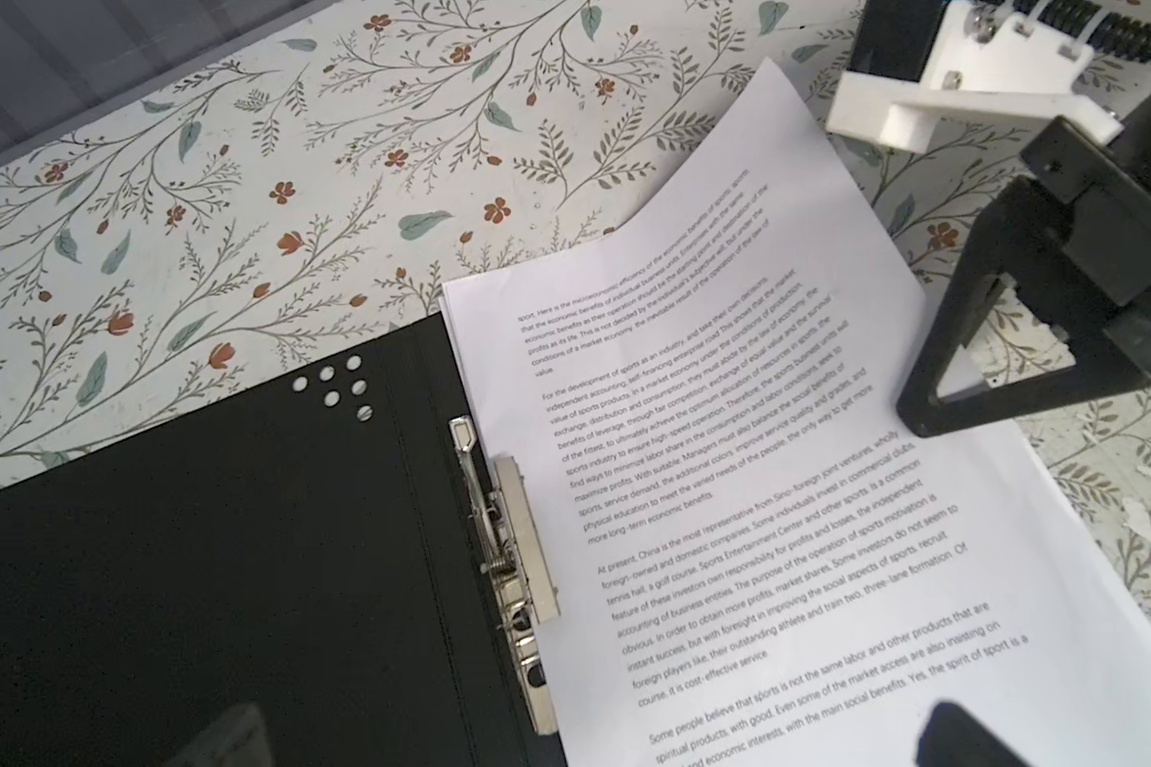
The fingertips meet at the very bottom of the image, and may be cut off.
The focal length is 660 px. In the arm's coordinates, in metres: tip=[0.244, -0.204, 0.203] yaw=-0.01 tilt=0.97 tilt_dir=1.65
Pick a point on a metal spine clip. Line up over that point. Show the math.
Metal spine clip: at (514, 568)
Spot straight below the gripper: (648, 748)
Gap right in the image: about -0.056 m
Gap up in the image: about 0.066 m
Image right, in the arm's axes = (cos(yaw), sin(yaw)) = (cos(-0.01), sin(-0.01)) = (1.000, -0.010)
Image up, in the arm's axes = (-sin(yaw), cos(yaw)) = (0.010, 1.000)
Move = gap right * image right + gap up * image up = -0.056 * (1.000, -0.010) + 0.066 * (0.010, 1.000) = (-0.055, 0.067) m
New position = tip + move = (0.244, -0.204) + (-0.055, 0.067) = (0.189, -0.137) m
Distance to move = sqrt((-0.055)^2 + 0.067^2) = 0.087 m
Already lined up (within 0.02 m)? 0.087 >= 0.02, so no
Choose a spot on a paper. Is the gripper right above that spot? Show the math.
Paper: at (814, 572)
Spot straight below the gripper: (648, 748)
Gap right in the image: about 0.073 m
Gap up in the image: about 0.061 m
Image right, in the arm's axes = (cos(yaw), sin(yaw)) = (cos(-0.01), sin(-0.01)) = (1.000, -0.010)
Image up, in the arm's axes = (-sin(yaw), cos(yaw)) = (0.010, 1.000)
Move = gap right * image right + gap up * image up = 0.073 * (1.000, -0.010) + 0.061 * (0.010, 1.000) = (0.074, 0.060) m
New position = tip + move = (0.244, -0.204) + (0.074, 0.060) = (0.318, -0.144) m
Distance to move = sqrt(0.074^2 + 0.060^2) = 0.095 m
Lined up (within 0.02 m)? 0.095 >= 0.02, so no
